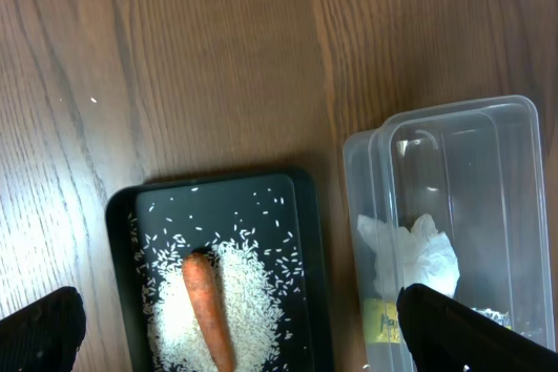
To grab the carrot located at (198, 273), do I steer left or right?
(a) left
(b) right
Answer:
a
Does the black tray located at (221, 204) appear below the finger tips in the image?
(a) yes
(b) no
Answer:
b
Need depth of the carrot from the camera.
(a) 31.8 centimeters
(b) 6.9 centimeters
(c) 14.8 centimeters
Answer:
a
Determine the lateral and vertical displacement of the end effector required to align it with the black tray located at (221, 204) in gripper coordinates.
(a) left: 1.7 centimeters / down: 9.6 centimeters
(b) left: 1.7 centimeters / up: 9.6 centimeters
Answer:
a
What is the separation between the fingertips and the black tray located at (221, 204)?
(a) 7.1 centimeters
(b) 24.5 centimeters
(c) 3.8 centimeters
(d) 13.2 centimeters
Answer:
b
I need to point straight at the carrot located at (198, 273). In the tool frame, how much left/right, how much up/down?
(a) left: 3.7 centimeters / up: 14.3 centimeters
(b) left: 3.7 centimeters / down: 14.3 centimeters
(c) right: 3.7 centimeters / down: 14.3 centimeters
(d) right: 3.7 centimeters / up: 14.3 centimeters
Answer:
b
